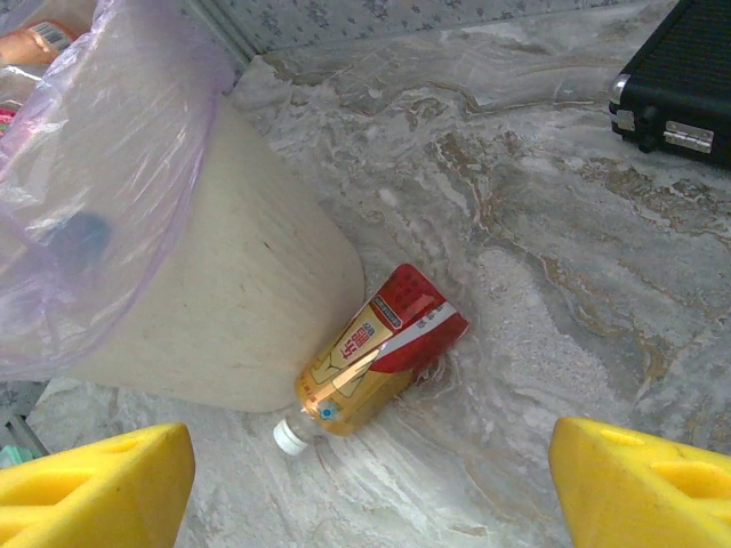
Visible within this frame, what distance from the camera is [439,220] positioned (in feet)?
1.45

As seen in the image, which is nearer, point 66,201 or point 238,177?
point 66,201

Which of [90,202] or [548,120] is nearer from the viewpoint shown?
[90,202]

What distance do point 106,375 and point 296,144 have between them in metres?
0.43

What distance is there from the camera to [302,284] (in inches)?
13.22

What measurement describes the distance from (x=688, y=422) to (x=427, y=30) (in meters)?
0.55

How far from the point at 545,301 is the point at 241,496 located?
1.060 feet

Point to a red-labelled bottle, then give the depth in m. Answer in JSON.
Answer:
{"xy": [383, 348], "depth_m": 0.334}

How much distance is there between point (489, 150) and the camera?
0.45 meters

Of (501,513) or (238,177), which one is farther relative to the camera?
(501,513)

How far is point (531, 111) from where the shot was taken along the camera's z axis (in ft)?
1.46

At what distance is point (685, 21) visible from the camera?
0.33 metres

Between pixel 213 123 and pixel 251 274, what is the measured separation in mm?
96

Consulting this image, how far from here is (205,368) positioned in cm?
31.7

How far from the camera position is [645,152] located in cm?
35.2

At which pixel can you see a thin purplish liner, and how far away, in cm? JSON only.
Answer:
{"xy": [104, 171], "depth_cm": 20.3}

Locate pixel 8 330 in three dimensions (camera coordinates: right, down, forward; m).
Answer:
(-0.167, 0.026, 0.206)

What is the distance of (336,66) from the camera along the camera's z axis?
0.66m

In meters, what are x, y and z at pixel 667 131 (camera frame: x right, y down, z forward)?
(0.222, -0.106, 0.326)
